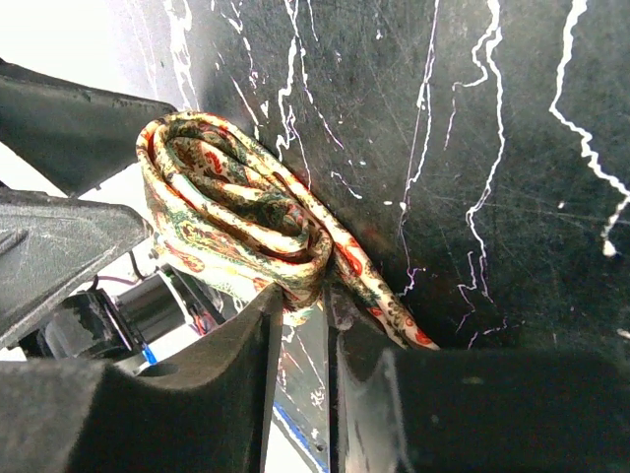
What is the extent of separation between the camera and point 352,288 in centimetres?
13.4

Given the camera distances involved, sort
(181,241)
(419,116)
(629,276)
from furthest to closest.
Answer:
1. (181,241)
2. (419,116)
3. (629,276)

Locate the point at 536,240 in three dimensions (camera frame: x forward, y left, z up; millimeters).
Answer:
(81, -43, -1)

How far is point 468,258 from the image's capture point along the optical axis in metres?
0.10

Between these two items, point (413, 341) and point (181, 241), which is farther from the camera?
point (181, 241)

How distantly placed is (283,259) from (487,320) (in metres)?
0.06

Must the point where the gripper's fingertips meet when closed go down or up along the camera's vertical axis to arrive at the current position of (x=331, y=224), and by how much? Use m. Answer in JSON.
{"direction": "up", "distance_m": 0.023}

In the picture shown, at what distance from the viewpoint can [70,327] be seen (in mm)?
381

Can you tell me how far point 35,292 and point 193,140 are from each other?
0.07 m

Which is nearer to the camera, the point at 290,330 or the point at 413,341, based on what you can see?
the point at 413,341

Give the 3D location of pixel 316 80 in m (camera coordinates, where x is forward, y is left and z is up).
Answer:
(0.113, 0.000, 0.041)

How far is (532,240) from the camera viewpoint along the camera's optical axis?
0.08 meters

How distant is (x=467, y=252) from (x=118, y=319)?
1.284 ft

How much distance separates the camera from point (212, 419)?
0.220 feet

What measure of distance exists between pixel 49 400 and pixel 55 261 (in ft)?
0.40

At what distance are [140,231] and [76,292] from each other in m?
0.33

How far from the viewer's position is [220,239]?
0.13 meters

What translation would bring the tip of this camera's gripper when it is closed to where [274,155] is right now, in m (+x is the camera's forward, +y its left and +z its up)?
(0.003, 0.009, 0.048)

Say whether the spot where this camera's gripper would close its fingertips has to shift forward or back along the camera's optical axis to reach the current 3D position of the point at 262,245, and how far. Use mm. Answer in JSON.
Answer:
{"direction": "back", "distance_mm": 18}

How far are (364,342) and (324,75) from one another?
0.07 meters

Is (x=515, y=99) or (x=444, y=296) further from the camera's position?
(x=444, y=296)

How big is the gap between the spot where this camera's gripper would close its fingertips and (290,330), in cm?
9.4

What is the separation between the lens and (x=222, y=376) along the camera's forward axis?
7.3cm

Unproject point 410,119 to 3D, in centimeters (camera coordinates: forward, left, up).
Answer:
(9.3, -2.1, 2.5)

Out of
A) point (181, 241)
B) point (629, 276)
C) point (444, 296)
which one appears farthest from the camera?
point (181, 241)

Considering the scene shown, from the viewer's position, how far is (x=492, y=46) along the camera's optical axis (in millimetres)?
71

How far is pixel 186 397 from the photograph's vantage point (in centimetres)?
5.4
